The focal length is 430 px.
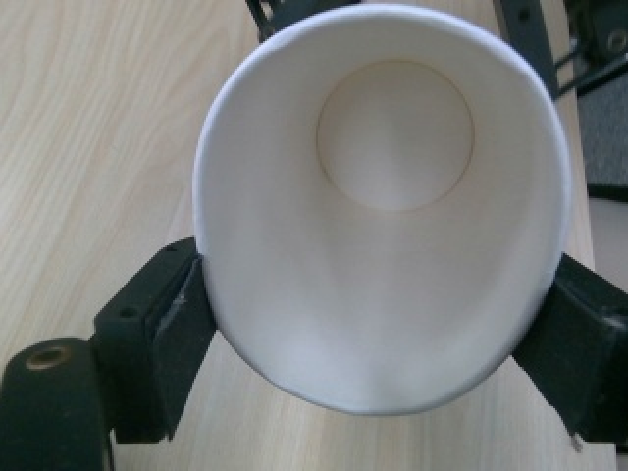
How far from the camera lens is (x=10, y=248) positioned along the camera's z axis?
0.754 feet

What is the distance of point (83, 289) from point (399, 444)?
0.175 meters

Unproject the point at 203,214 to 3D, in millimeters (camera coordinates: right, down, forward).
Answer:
(-22, -4, 85)

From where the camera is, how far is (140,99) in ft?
0.892

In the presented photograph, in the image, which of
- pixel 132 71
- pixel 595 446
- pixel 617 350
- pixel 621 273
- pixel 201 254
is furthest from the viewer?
pixel 621 273

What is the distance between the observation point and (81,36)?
0.960 ft

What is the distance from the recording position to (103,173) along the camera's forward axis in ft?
0.818

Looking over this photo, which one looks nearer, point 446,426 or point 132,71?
point 446,426

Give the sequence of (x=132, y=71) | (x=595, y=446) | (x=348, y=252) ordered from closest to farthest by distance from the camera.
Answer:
(x=348, y=252)
(x=595, y=446)
(x=132, y=71)

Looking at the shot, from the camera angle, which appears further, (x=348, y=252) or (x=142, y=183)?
(x=142, y=183)

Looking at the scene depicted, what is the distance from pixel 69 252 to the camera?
0.754ft

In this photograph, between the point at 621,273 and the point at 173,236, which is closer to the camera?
the point at 173,236

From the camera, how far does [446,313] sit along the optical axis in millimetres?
94

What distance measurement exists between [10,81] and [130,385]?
0.295 meters

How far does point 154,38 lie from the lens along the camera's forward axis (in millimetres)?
293

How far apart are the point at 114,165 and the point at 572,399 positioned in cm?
25.1

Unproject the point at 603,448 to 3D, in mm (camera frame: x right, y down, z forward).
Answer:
(132, 97, 192)

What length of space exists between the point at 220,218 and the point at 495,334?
0.198ft

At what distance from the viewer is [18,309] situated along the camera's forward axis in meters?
0.217

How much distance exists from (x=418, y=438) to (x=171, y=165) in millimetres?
197

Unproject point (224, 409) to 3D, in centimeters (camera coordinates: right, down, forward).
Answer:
(-4.2, 8.1, 19.9)

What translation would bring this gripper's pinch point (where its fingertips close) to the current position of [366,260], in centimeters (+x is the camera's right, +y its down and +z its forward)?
(0.4, -0.1, -0.1)

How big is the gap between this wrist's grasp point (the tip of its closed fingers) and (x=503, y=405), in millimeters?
138

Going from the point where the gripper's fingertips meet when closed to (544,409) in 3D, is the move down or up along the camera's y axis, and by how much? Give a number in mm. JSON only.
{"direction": "down", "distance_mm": 74}

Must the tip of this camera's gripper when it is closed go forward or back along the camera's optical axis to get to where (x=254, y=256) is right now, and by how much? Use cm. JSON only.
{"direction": "back", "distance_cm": 1.8}

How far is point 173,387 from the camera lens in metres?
0.075

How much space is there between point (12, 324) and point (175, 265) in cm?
18.6
